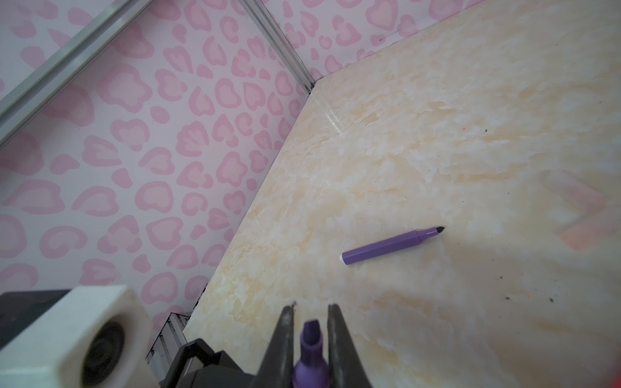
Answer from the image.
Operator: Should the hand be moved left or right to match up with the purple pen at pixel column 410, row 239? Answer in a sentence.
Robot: With respect to the fingers, the purple pen at pixel column 410, row 239 is located on the right.
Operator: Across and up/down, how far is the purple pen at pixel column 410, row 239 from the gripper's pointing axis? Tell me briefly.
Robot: It's 11.4 cm right and 5.9 cm down.
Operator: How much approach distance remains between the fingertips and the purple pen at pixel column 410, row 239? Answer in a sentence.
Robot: To be level with the purple pen at pixel column 410, row 239, the gripper must still advance 12.8 cm.
